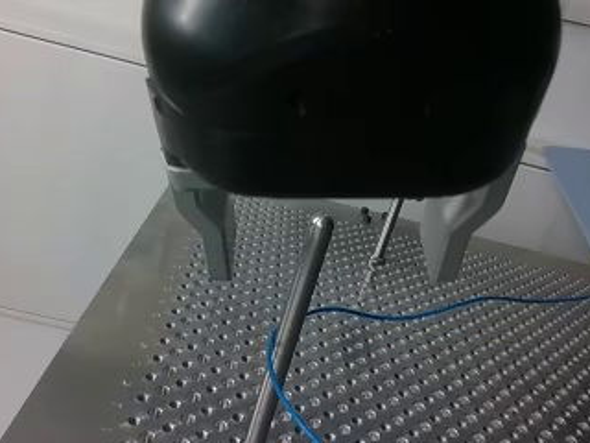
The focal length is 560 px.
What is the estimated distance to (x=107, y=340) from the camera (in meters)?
0.384

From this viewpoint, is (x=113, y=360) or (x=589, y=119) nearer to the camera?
(x=113, y=360)

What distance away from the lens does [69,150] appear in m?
1.214

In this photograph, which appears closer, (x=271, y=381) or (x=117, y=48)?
(x=271, y=381)

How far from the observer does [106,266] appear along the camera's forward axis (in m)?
1.338

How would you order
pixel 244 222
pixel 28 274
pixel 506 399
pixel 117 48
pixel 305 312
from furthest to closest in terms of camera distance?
pixel 28 274
pixel 117 48
pixel 244 222
pixel 506 399
pixel 305 312

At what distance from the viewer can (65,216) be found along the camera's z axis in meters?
1.283

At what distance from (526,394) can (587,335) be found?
179 millimetres

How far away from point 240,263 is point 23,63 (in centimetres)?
85.8

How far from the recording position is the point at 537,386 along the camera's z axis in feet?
1.562

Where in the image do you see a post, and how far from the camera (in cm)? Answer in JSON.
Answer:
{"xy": [299, 296], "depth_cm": 27.4}

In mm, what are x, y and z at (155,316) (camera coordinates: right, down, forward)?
(-106, 72, 424)

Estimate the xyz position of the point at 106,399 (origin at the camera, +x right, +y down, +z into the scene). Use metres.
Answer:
(-0.114, 0.107, 0.334)

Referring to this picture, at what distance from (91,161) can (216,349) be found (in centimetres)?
93.5

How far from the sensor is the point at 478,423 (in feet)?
1.335

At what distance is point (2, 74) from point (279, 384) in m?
1.105

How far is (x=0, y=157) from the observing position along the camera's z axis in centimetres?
122.3

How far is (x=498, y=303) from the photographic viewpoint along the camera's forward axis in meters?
0.604
